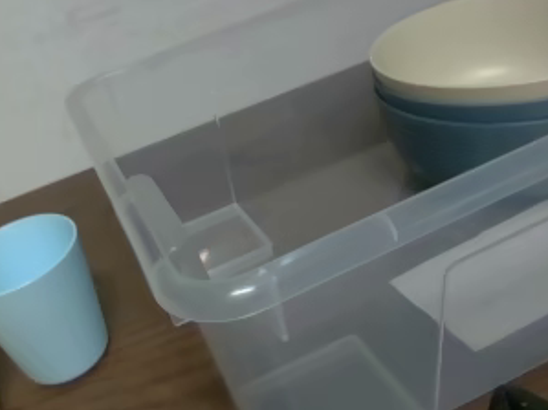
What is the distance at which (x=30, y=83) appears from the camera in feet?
1.78

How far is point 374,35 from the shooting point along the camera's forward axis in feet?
1.53

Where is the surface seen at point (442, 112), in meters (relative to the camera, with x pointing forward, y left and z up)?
(0.358, -0.094, 0.053)

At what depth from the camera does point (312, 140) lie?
477 millimetres

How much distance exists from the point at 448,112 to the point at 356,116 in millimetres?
134

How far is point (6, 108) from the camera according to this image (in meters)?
0.54

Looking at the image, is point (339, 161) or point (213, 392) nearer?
point (213, 392)

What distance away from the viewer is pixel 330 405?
235 millimetres

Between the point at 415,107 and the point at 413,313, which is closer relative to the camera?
the point at 413,313

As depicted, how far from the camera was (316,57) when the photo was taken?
0.46m

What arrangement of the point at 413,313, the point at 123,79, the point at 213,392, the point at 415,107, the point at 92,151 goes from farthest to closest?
1. the point at 123,79
2. the point at 415,107
3. the point at 213,392
4. the point at 92,151
5. the point at 413,313

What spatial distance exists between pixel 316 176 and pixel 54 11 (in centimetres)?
28.4

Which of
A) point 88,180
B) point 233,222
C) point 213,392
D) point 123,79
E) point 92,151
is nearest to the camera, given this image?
point 92,151

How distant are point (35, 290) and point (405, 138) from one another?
0.24 meters

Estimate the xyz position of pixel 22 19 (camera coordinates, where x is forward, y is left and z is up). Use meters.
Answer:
(0.517, 0.229, 0.171)

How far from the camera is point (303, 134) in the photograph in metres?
0.47

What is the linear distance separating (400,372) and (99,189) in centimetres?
38.8

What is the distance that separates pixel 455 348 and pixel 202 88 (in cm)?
25.6

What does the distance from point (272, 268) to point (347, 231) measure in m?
0.03

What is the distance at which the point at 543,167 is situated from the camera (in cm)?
20.8

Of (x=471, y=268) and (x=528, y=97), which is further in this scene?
(x=528, y=97)

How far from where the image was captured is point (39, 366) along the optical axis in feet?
1.09

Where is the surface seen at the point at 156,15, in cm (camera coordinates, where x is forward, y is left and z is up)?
(56.4, 11.4, 18.3)
